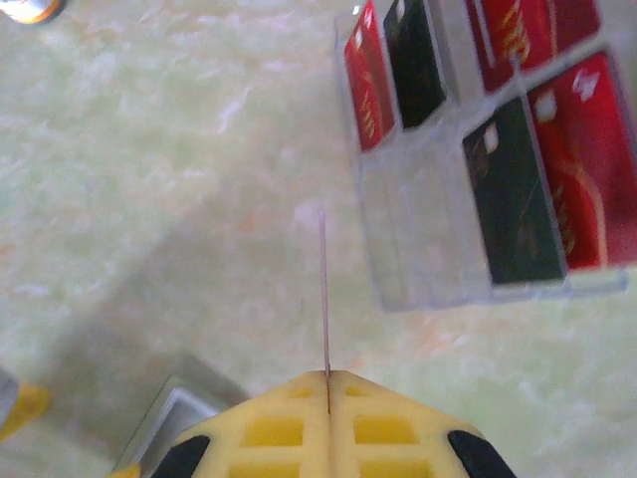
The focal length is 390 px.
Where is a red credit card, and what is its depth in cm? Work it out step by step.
Position in the image: (363, 54)
Endpoints: (358, 21), (378, 143)
Size in pixels = √((378 - 358)² + (143 - 21)²) = 124 px
True size ≈ 8.4 cm
Depth = focal length · true size / size in pixels = 390 · 8.4 / 124 = 26.4 cm
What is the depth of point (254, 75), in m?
0.294
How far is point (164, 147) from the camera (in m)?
0.295
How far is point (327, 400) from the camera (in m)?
0.075
